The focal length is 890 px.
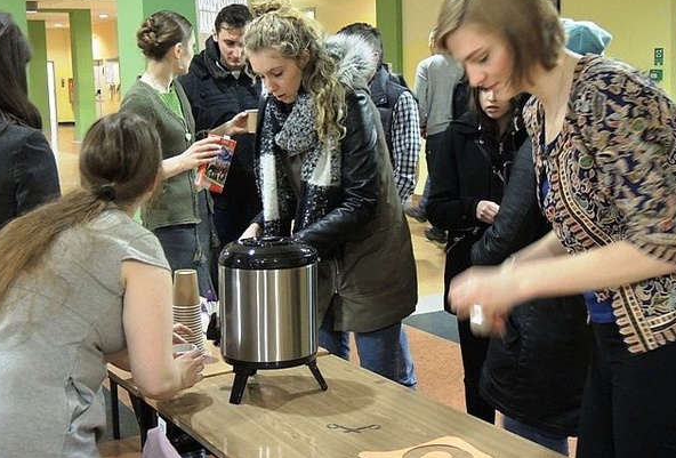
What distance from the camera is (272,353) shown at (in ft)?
5.98

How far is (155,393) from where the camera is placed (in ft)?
5.37

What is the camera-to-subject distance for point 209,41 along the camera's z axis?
12.5 ft

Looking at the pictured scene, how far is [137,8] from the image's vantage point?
435cm

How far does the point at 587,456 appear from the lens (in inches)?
61.4

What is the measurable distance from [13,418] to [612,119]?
1046 mm

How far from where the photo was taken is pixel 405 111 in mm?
3630

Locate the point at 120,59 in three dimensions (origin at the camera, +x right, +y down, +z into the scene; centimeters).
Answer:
(-113, -88, 462)

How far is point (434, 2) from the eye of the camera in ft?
28.0

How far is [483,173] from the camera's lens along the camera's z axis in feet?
8.45

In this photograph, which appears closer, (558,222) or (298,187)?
(558,222)

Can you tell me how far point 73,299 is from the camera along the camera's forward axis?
5.00 ft

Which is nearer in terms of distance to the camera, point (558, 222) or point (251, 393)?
point (558, 222)

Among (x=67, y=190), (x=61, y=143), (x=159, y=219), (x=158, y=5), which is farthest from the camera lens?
(x=61, y=143)

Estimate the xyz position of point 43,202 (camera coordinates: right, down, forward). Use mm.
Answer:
(-657, -59, 1979)

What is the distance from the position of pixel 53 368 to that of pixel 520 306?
101cm

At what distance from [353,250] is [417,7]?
6774 mm

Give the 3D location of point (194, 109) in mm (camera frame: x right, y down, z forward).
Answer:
(-616, -515, 3833)

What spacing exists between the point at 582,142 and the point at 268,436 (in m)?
0.75

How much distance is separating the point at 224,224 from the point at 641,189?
2719 mm

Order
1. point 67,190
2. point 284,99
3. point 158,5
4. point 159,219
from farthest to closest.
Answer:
point 158,5, point 159,219, point 284,99, point 67,190

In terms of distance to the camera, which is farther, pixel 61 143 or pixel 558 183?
pixel 61 143

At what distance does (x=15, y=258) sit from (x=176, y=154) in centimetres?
171
